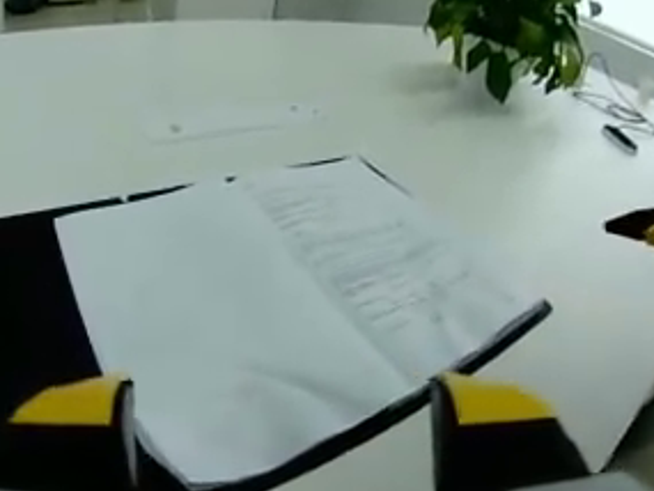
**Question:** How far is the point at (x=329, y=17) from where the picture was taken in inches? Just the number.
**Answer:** 132.7

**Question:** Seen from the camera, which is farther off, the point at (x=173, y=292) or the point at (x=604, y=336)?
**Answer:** point at (x=604, y=336)

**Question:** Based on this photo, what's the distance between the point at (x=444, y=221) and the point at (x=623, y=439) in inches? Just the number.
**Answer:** 12.2

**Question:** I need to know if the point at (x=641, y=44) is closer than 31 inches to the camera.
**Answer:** No.

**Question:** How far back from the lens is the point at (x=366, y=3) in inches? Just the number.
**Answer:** 121.4

